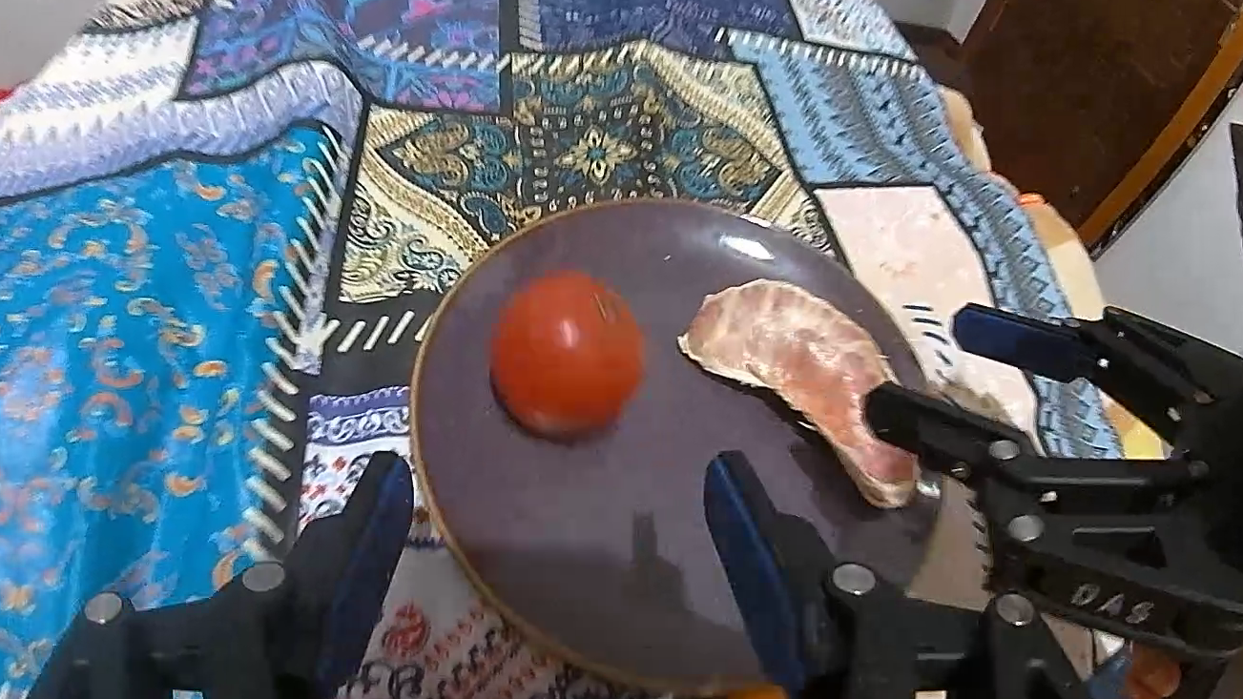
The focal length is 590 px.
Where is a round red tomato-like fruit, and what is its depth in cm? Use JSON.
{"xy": [568, 366], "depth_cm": 17.2}
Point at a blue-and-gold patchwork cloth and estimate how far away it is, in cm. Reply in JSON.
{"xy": [113, 309], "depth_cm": 16.8}
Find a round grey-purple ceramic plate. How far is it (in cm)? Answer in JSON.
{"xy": [609, 557], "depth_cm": 16.6}
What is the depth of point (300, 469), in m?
0.170
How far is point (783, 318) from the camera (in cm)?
20.8
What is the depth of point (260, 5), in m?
0.264
